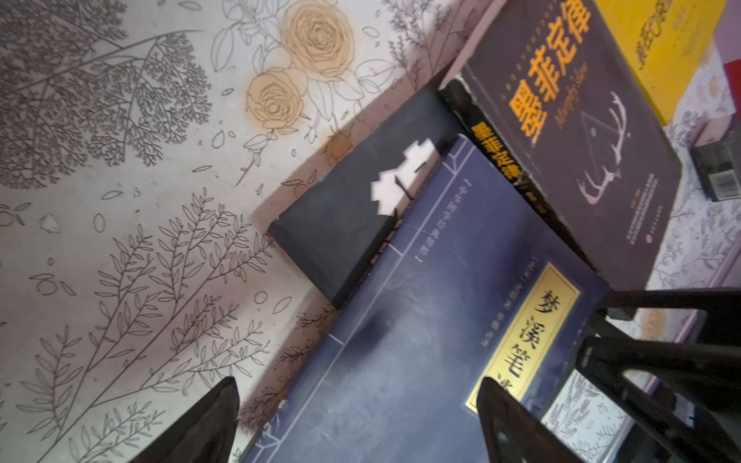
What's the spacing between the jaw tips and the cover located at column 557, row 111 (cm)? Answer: 17.9 cm.
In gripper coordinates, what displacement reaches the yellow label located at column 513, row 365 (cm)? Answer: Right by 8.7 cm; down by 3.9 cm; forward by 4.0 cm.
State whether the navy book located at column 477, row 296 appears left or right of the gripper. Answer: Right.
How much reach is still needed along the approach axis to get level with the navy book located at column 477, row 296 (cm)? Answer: 5.0 cm.
